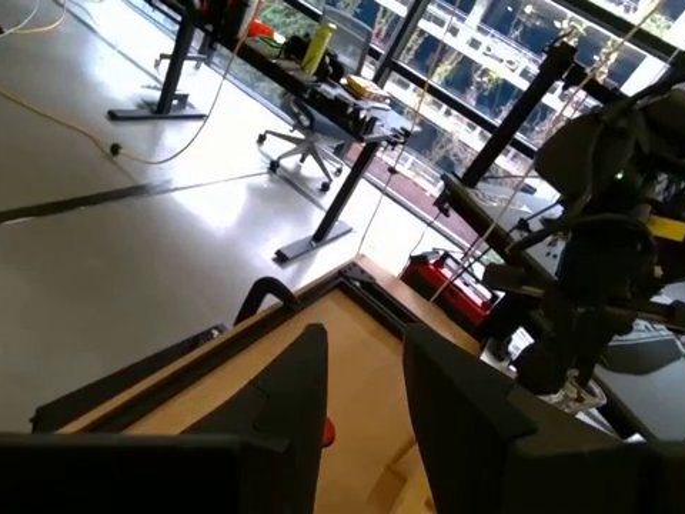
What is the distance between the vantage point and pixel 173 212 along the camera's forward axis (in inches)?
86.00

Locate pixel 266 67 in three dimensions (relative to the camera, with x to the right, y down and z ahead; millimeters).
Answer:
(-349, -860, 2087)

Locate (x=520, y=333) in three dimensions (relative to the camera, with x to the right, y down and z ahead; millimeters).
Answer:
(408, 176, 1081)

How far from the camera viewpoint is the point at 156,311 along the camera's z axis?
5.499ft

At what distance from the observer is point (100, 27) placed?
3.412 metres

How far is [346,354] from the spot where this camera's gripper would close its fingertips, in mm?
619

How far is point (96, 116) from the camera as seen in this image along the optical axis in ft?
8.232

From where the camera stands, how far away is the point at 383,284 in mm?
909

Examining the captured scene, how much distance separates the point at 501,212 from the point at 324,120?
1.159 m

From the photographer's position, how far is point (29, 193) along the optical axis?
181.8cm

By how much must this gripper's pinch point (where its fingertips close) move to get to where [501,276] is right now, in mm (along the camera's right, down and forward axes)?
(145, -2, 334)

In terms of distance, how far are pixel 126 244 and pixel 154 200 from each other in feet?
1.256

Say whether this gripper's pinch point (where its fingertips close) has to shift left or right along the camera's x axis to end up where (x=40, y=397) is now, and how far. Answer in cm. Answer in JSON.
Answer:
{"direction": "left", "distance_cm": 85.0}

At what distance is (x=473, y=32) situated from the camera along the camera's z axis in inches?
124.11

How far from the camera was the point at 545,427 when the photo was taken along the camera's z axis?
62mm

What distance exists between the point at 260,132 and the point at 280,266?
147.7 centimetres

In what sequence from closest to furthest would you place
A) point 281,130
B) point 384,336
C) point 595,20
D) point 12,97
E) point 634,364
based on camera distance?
1. point 384,336
2. point 634,364
3. point 12,97
4. point 595,20
5. point 281,130

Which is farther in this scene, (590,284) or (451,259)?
(451,259)

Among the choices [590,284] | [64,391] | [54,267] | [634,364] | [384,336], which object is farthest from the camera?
[54,267]

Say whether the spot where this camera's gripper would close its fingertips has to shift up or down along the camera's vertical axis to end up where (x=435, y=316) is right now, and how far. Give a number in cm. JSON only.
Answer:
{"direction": "down", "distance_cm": 9.7}

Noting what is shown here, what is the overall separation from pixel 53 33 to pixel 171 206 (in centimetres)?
189.2

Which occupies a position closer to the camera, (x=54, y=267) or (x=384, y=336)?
(x=384, y=336)

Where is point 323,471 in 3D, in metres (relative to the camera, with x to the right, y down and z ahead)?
(-0.023, 0.251, 0.535)

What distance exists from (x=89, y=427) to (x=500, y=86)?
10.860 ft

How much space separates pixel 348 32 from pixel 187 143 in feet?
4.326

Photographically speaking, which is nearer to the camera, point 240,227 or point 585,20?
point 240,227

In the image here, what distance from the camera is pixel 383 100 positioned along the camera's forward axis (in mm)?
2519
